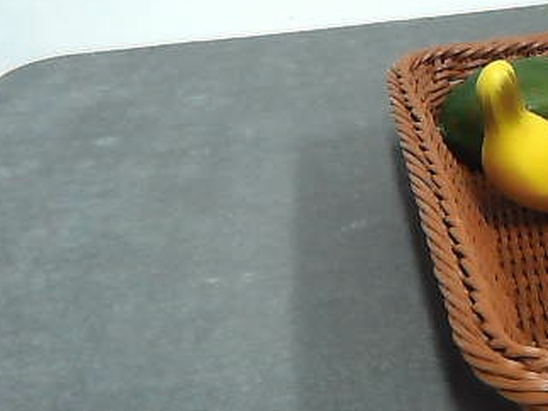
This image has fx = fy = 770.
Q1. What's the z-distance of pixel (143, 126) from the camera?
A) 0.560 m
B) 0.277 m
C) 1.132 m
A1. A

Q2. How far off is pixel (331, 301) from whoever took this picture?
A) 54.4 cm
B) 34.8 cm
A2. B

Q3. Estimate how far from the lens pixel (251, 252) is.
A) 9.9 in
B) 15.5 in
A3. B

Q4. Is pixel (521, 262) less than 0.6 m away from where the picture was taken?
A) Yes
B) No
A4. A

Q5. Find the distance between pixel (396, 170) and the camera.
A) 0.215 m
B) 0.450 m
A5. B

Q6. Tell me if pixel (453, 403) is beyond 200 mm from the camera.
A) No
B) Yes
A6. B

